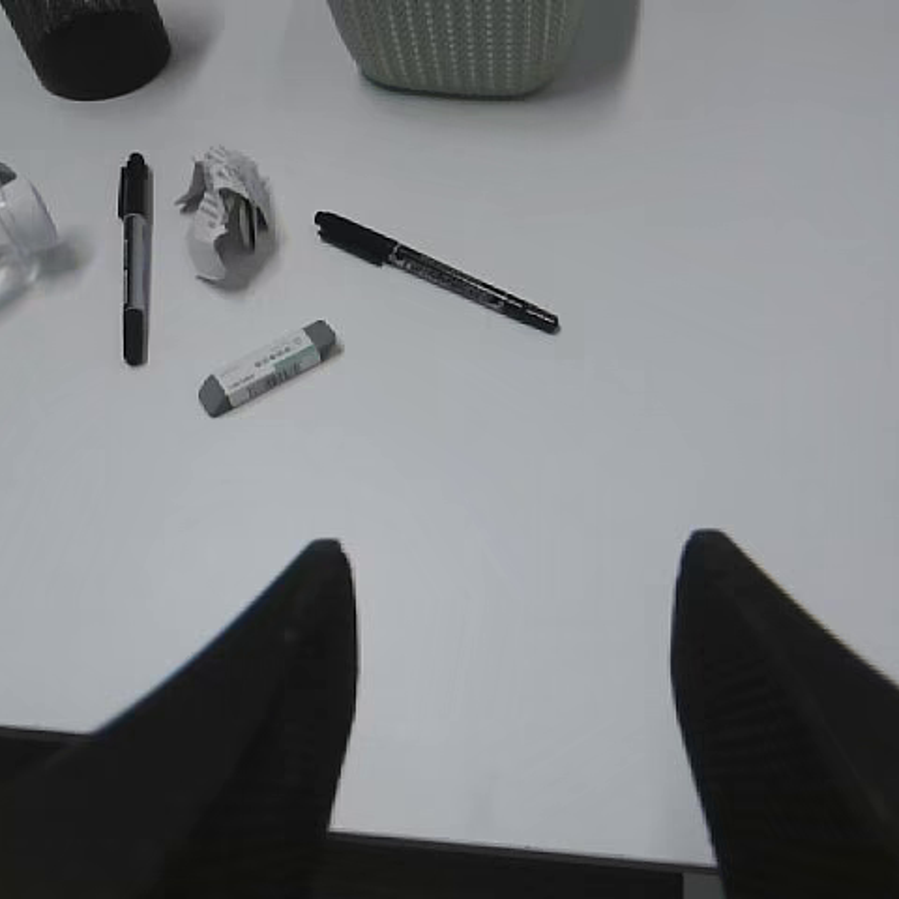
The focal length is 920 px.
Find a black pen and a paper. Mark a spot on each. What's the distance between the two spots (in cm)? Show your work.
Black pen: at (347, 235), depth ≈ 45.5 cm
Paper: at (227, 195), depth ≈ 42.8 cm
Offset across the image ≈ 5.1 cm
Depth offset = 45.5 - 42.8 = 2.7 cm
Total distance = √(offset across the image² + depth offset²) = √(5.1² + 2.7²) = 5.8 cm
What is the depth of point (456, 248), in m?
0.46
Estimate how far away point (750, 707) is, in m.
0.09
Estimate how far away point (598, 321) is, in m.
0.43
